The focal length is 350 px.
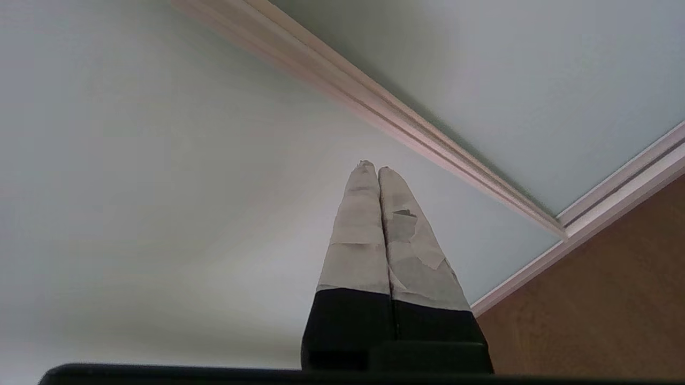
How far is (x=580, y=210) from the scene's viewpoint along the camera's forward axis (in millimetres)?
675

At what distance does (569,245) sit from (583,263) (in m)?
0.04

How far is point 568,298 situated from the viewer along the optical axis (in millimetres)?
733

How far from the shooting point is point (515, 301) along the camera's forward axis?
2.600ft

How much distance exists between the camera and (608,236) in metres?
0.73

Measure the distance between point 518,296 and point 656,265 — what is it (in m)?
0.26

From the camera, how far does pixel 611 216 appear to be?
711 mm

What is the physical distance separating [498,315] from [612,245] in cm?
28.3

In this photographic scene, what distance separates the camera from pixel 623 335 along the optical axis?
0.66m

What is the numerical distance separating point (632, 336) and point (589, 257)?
161 millimetres

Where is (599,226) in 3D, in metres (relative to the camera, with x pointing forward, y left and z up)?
(0.728, -0.548, -0.069)

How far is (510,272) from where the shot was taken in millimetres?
734

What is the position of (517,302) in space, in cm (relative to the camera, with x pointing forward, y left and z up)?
(78.9, -40.3, -25.0)

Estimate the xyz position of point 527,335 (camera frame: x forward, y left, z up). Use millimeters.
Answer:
(754, -408, -310)

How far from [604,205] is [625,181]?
0.190ft

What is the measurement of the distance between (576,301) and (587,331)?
0.200 ft

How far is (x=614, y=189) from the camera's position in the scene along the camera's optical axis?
2.150ft

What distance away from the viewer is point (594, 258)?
732 mm
